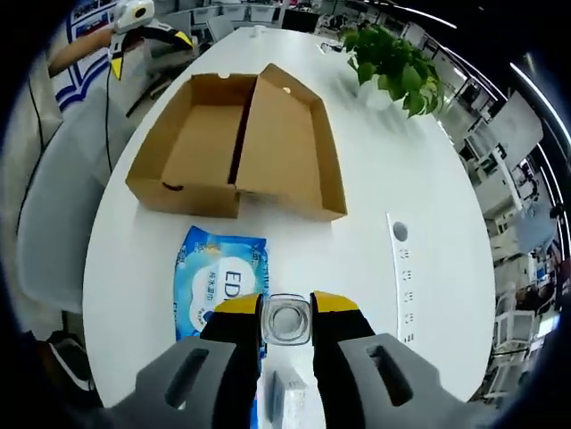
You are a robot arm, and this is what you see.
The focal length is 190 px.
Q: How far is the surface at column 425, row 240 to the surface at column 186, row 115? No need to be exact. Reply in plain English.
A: Best guess: 588 mm.
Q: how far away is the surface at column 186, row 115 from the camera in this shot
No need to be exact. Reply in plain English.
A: 334 mm.
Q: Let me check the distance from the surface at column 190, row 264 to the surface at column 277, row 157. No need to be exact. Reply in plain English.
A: They're about 183 mm apart.
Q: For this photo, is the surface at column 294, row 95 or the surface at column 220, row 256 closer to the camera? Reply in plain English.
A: The surface at column 220, row 256.
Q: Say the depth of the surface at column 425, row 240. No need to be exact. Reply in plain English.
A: That's 324 mm.
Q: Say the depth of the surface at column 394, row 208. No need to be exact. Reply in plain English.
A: Maybe 342 mm.
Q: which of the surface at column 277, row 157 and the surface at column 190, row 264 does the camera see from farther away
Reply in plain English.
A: It would be the surface at column 277, row 157.
